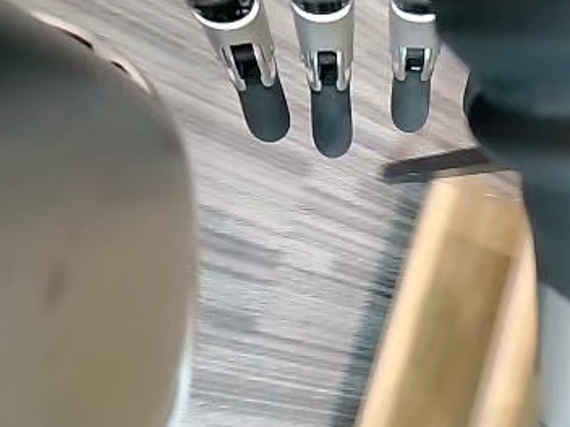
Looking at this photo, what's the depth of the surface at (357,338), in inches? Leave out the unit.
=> 25.0
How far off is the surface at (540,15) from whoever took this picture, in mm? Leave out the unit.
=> 48
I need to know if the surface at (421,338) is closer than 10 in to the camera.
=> nope
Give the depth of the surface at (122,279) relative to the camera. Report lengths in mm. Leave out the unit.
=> 132
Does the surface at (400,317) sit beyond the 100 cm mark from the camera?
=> nope
